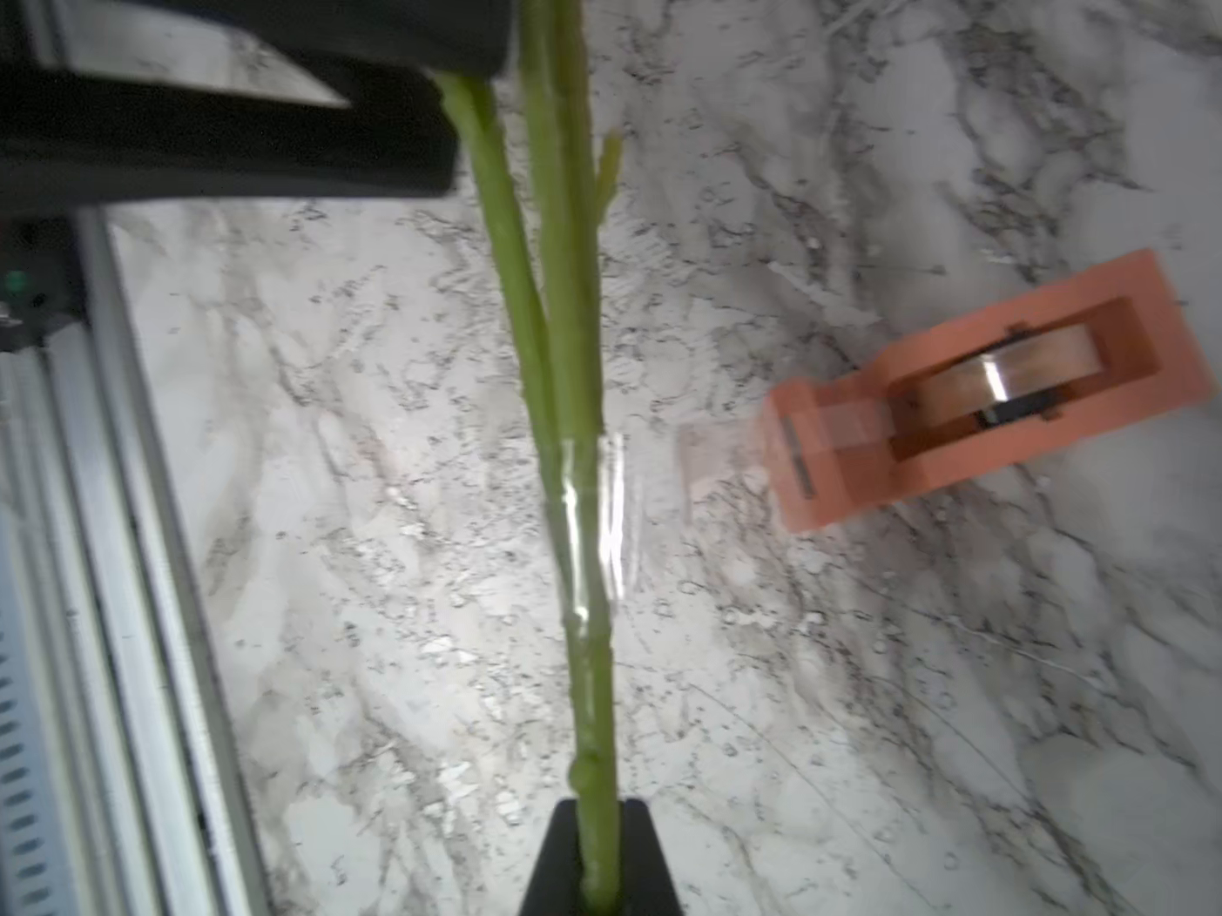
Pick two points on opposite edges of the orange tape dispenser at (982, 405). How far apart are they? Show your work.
Physical size: about 4.3 cm
Opposite edges: (953, 319), (1003, 465)
Size in the image = sqrt((1003 - 953)^2 + (465 - 319)^2) = 154 px
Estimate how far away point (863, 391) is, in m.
0.19
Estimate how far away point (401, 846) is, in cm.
25.2
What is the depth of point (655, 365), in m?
0.25
